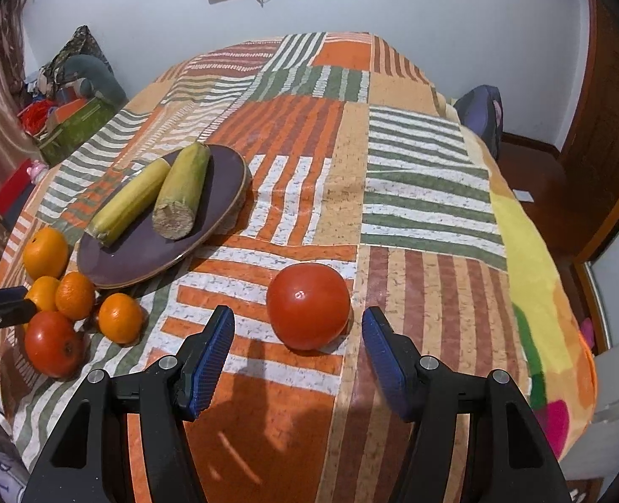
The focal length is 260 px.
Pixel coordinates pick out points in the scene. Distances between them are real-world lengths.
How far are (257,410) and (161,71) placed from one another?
1.666 meters

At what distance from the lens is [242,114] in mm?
338

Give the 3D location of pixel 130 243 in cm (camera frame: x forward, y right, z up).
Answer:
(19.8, -16.3, 0.7)

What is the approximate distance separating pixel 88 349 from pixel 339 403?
182 mm

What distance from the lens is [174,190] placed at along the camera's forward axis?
0.178m

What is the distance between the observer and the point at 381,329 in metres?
0.096

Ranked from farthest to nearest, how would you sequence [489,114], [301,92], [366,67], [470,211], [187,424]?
[489,114] → [366,67] → [301,92] → [470,211] → [187,424]

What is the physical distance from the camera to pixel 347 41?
1.541 feet

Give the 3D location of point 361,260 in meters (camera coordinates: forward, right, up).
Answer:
(0.166, 0.034, -0.006)

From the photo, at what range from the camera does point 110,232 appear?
0.187 meters

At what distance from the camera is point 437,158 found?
0.245 meters

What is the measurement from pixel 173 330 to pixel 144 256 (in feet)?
0.264

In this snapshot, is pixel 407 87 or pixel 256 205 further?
pixel 407 87

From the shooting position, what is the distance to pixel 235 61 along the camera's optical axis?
0.455 meters

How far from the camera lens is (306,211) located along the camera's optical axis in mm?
210

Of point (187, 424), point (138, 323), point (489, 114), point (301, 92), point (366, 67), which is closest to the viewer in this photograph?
point (187, 424)

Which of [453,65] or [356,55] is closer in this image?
[356,55]

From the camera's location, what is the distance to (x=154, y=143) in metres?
0.315

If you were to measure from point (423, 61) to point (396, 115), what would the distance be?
3.826ft

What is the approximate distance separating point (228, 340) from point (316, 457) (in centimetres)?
7.6

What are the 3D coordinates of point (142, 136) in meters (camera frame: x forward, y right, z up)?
(0.358, -0.292, 0.204)

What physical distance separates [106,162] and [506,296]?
56.8cm

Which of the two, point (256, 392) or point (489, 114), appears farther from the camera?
point (489, 114)
